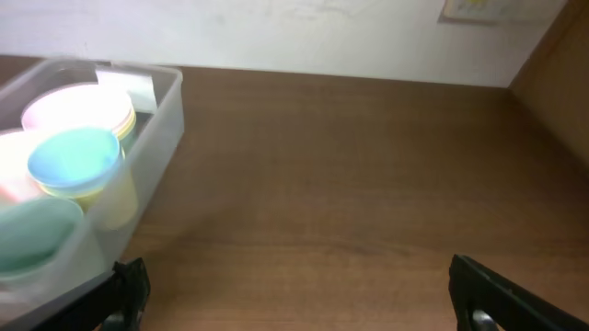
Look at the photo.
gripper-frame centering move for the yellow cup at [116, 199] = Left by 17.0 cm; down by 7.8 cm.
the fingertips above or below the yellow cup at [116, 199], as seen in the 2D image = Below.
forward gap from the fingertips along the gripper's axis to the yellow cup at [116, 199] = 17.3 cm.
